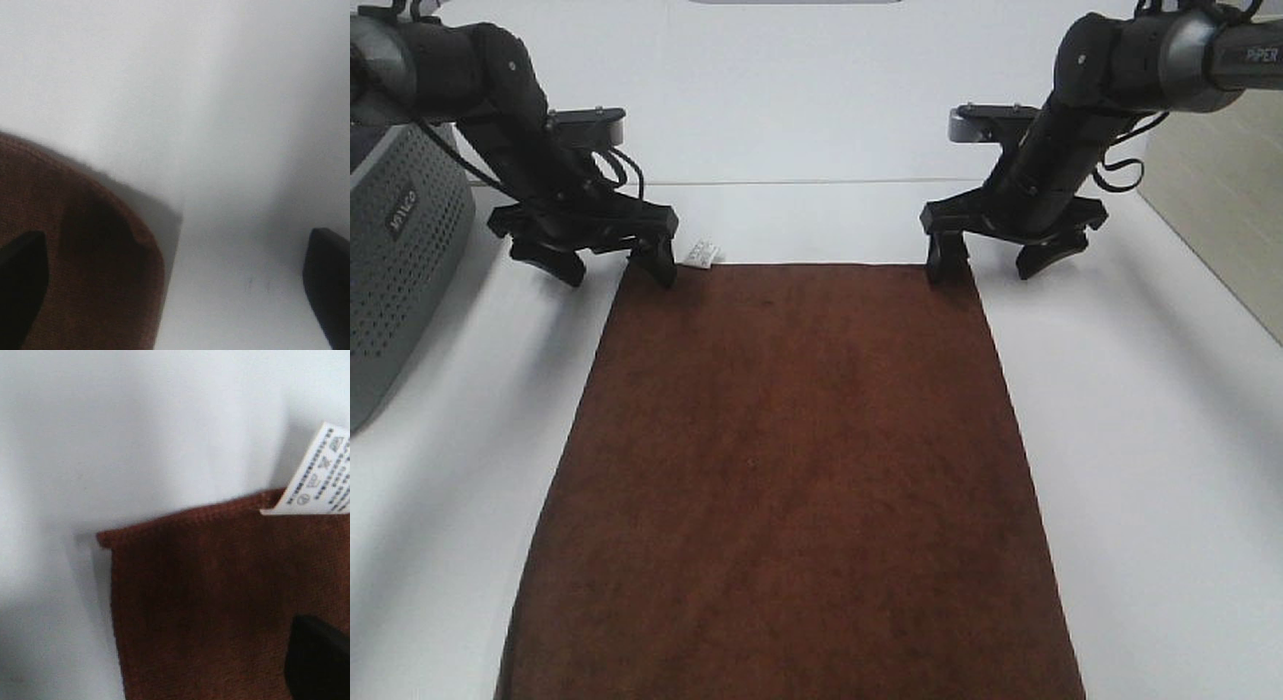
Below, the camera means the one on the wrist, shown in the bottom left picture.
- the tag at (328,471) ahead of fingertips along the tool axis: 22mm
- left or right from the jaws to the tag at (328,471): Right
